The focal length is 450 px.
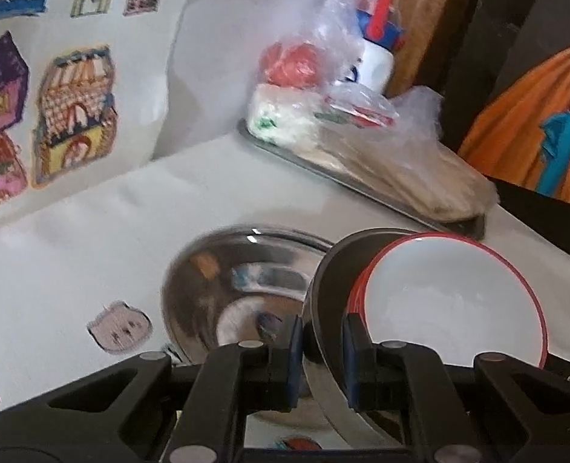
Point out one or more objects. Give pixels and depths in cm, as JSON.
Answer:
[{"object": "tray", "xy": [370, 189], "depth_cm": 47.9}]

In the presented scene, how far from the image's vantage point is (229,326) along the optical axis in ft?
0.91

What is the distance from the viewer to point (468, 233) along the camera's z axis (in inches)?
18.33

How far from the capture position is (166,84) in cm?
38.8

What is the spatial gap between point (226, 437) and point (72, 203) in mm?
321

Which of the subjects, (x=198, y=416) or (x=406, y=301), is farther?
(x=406, y=301)

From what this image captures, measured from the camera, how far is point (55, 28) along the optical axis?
0.26 meters

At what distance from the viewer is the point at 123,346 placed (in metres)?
0.25

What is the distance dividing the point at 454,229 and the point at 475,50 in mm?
486

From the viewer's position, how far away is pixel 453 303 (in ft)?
0.64

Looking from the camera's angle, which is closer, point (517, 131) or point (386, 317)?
point (386, 317)

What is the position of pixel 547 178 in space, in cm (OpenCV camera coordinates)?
(63.1, -12.6, 95.6)

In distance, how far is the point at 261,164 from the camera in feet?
1.58

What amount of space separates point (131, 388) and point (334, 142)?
1.402 feet

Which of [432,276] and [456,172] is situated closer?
[432,276]

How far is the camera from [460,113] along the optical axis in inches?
33.30

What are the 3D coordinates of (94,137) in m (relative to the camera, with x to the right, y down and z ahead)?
(-0.155, -0.075, 0.339)

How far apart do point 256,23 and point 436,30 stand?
0.28 metres
